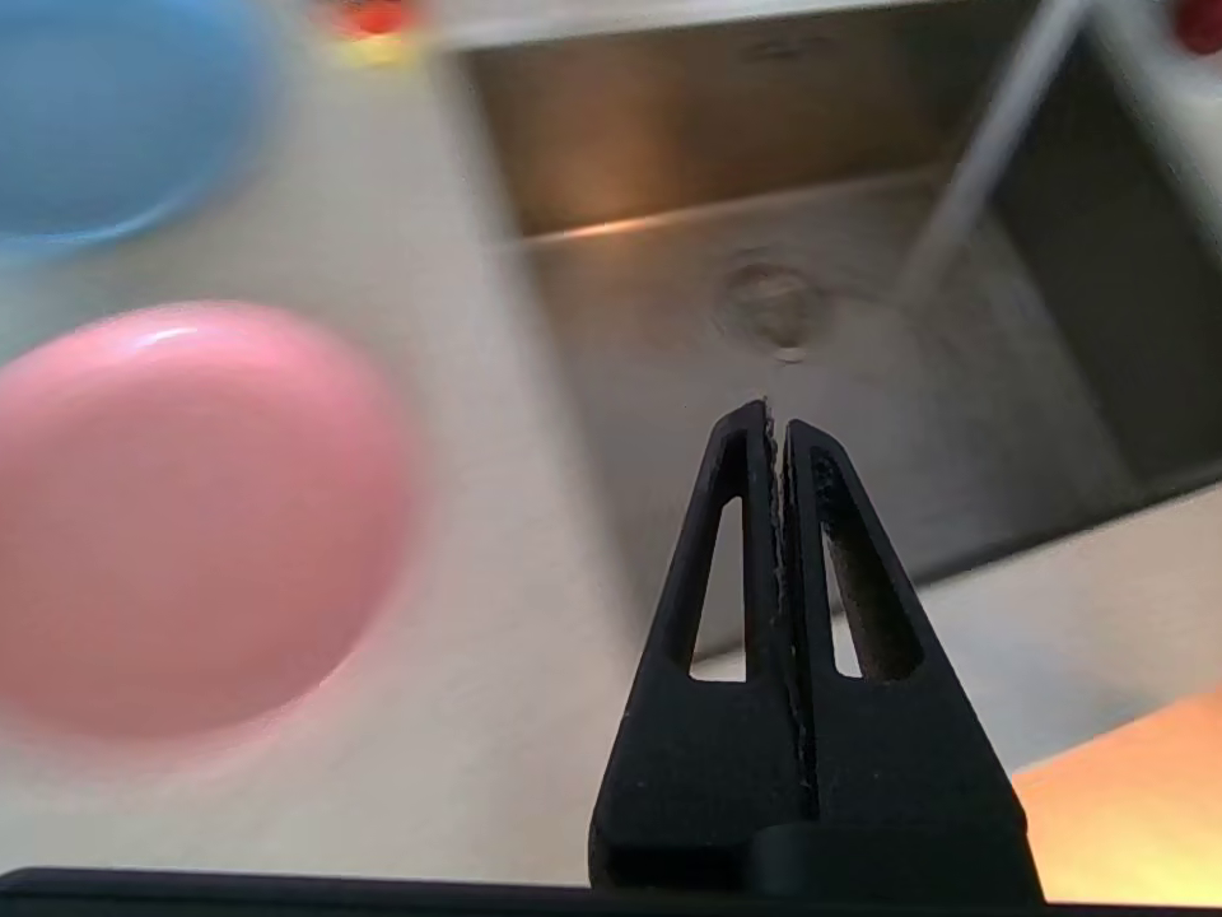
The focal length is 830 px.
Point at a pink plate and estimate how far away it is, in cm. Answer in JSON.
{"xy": [152, 520], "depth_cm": 36.7}
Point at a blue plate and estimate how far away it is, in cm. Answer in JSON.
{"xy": [66, 110], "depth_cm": 43.6}
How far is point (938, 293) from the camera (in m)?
0.764
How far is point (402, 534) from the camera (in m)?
0.384
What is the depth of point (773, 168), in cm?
69.3
